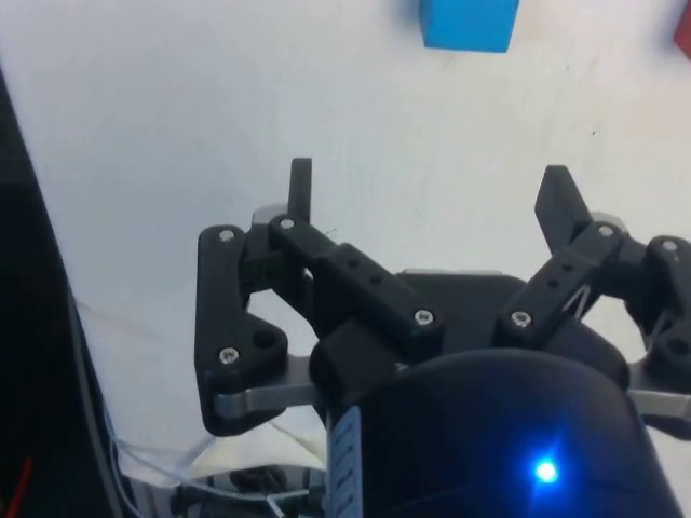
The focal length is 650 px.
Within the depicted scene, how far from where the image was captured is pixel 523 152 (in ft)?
1.635

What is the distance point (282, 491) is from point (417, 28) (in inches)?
22.10

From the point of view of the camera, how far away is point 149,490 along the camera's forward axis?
33.08 inches

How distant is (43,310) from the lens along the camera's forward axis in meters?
1.157

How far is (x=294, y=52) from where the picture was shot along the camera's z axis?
1.455ft

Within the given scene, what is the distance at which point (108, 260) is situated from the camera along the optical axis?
57.2cm

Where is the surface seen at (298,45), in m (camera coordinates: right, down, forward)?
(-0.033, -0.150, 0.440)

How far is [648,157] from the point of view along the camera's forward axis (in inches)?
19.77

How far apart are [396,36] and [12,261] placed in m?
1.003

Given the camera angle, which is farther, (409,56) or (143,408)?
(143,408)

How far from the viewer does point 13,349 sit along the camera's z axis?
1.109 m

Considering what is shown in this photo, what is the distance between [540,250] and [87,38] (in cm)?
38.6

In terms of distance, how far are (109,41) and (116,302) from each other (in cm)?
25.5

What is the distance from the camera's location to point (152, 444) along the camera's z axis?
0.770 m

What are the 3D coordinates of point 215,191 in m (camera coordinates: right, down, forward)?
(-0.105, -0.063, 0.522)

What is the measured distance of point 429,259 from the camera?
572mm

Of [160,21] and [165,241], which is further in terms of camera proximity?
[165,241]

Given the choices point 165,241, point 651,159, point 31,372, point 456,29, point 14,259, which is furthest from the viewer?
point 14,259

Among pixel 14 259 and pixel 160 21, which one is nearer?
pixel 160 21

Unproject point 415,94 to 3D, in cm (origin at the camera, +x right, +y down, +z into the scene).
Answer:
(4.8, -12.4, 46.5)

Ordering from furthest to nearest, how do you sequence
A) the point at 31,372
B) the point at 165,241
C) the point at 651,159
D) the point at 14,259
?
the point at 14,259
the point at 31,372
the point at 165,241
the point at 651,159

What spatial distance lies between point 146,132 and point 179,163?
0.110 ft

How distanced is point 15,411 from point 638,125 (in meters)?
0.988
